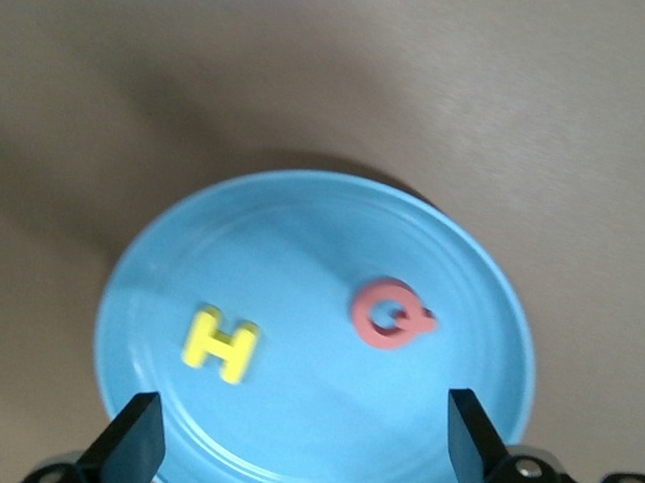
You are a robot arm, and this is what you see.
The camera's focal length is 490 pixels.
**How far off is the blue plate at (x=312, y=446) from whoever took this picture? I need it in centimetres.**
25.6

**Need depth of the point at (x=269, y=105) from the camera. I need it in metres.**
0.207

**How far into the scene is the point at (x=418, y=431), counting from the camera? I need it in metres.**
0.246

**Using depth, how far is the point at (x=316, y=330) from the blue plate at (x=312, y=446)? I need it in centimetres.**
6.7

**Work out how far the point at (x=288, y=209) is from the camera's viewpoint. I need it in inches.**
8.4

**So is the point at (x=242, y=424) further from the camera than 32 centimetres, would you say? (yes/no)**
no

